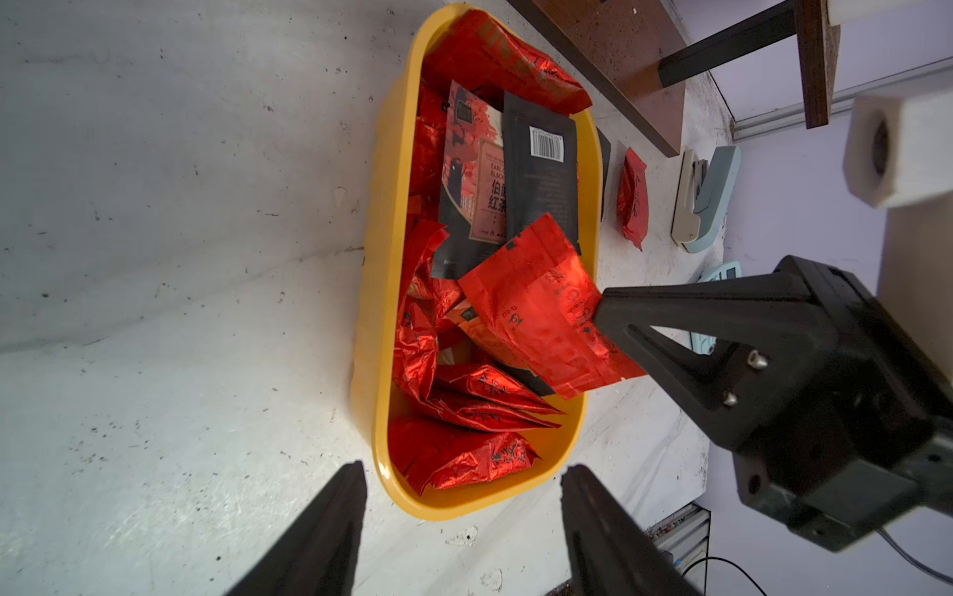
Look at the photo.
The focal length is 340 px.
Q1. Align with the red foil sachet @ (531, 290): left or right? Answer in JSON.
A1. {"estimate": "right"}

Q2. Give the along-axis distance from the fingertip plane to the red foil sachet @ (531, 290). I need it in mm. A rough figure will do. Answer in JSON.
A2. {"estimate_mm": 85}

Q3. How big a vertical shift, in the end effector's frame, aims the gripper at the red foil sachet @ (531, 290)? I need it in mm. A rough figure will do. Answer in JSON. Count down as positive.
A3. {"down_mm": -15}

